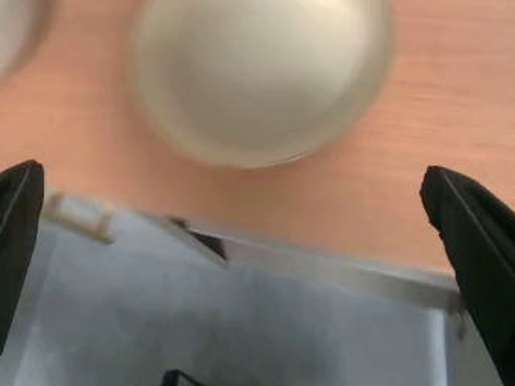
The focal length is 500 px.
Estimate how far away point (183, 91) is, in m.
0.30
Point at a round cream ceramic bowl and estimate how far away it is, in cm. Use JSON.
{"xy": [265, 37], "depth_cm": 30.0}
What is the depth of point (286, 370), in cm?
97.5
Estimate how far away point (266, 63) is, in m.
0.29
